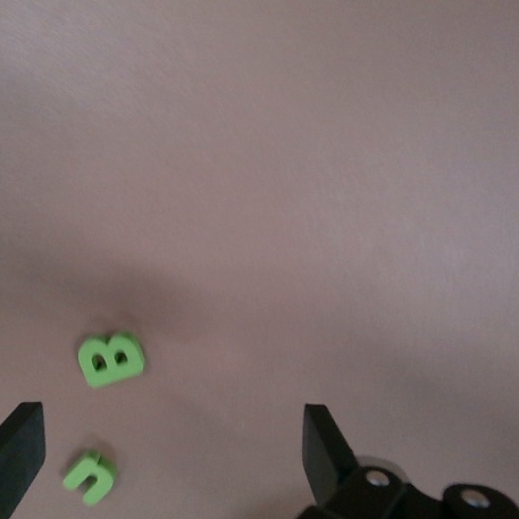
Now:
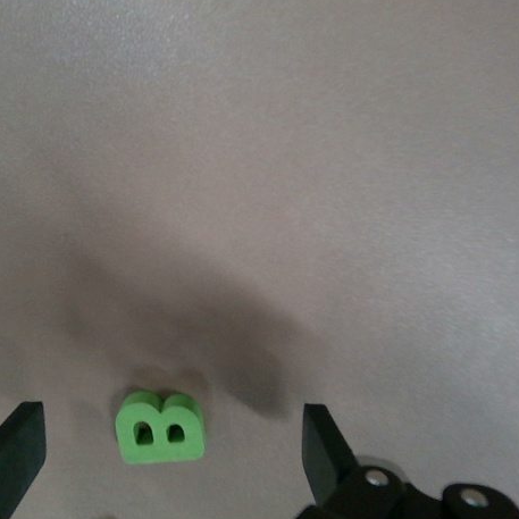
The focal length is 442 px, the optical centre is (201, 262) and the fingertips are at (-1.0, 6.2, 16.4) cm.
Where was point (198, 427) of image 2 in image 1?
[136, 350]
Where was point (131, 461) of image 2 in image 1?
[94, 385]
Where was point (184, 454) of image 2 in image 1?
[129, 372]
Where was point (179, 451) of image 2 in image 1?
[125, 370]
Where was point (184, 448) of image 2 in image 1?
[128, 367]
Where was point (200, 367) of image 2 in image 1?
[132, 312]
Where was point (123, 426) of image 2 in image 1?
[84, 360]
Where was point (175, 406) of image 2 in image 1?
[118, 338]
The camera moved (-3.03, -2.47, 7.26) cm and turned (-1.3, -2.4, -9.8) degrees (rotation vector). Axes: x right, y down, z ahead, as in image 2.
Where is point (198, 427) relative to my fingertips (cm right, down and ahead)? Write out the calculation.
Match in image 1: (136, 350)
Lens distortion: small
Corrected for the turn = (136, 350) rotated by (1.3, 2.4, 9.8) degrees = (142, 329)
Parallax in y = 329 − 427 = -98 px
Pixels from centre = 329 − 262 = 67 px
Depth = (focal length × move down − pixels from centre × move ahead) / parallax = (442 × (-2.47) − 67 × 7.26) / (-98) = (-1091.74 − 486.42) / (-98) = -1578.16 / (-98) = 16.1 cm
Right of the camera = (x − centre x) × depth / focal length = (198 − 201) × 16.1 / 442 = -0.1 cm
Down from the camera = (y − centre y) × depth / focal length = (427 − 262) × 16.1 / 442 = 6.0 cm
From the fingertips = (right, down, depth) − fingertips = (-0.1, 6.0, 16.1) − (-1.0, 6.2, 16.4) = (0.9, -0.2, -0.3) cm
If I closed now, would that point be between the fingertips? yes
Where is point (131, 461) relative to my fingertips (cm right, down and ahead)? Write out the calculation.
Match in image 1: (94, 385)
Lens distortion: small
Corrected for the turn = (94, 385) rotated by (1.3, 2.4, 9.8) degrees = (96, 355)
Parallax in y = 355 − 461 = -106 px
Pixels from centre = 355 − 262 = 93 px
Depth = (focal length × move down − pixels from centre × move ahead) / parallax = (442 × (-2.47) − 93 × 7.26) / (-106) = (-1091.74 − 675.18) / (-106) = -1766.92 / (-106) = 16.7 cm
Right of the camera = (x − centre x) × depth / focal length = (131 − 201) × 16.7 / 442 = -2.6 cm
Down from the camera = (y − centre y) × depth / focal length = (461 − 262) × 16.7 / 442 = 7.5 cm
From the fingertips = (right, down, depth) − fingertips = (-2.6, 7.5, 16.7) − (-1.0, 6.2, 16.4) = (-1.6, 1.3, 0.3) cm
If I closed now, would that point be between the fingertips? maybe
